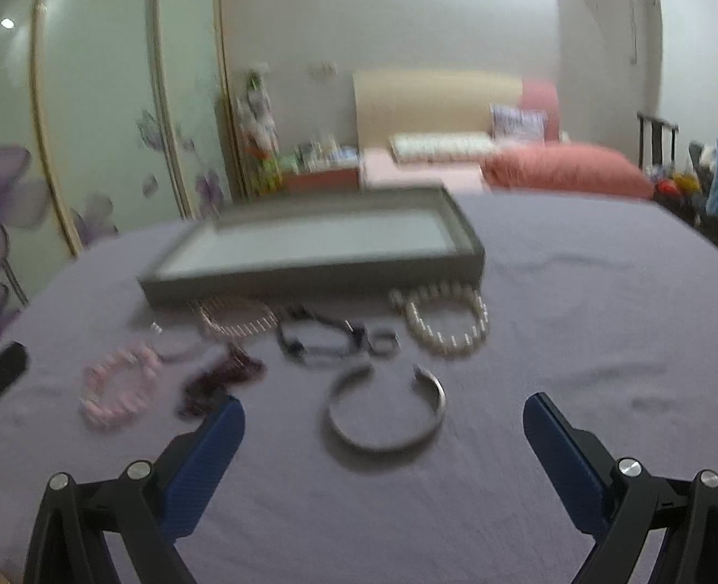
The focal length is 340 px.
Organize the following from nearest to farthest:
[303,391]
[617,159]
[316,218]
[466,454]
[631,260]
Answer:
[466,454] → [303,391] → [631,260] → [316,218] → [617,159]

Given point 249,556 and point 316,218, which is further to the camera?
point 316,218

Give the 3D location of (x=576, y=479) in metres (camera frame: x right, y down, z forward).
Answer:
(0.053, 0.046, 0.061)

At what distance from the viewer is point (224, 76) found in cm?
181.5

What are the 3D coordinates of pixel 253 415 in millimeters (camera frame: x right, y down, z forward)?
(-61, 70, 177)

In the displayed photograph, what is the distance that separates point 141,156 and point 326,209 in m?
1.256

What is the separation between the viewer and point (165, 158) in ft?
4.395

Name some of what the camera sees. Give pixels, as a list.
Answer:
- dark bead bracelet (316, 340)
- white pearl bracelet (447, 321)
- silver cuff bangle (387, 414)
- maroon strand (221, 378)

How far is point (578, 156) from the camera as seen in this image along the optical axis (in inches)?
42.27

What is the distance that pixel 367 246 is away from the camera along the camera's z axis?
1.114ft

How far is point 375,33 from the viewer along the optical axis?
68.41 inches

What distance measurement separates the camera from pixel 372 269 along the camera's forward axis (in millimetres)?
260

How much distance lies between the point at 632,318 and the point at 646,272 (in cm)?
10.5

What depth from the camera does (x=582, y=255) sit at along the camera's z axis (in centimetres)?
29.2

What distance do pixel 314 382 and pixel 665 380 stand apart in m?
0.234

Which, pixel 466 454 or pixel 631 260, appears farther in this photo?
pixel 631 260

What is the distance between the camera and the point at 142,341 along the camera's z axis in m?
0.244

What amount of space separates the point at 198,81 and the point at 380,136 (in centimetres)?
123.5
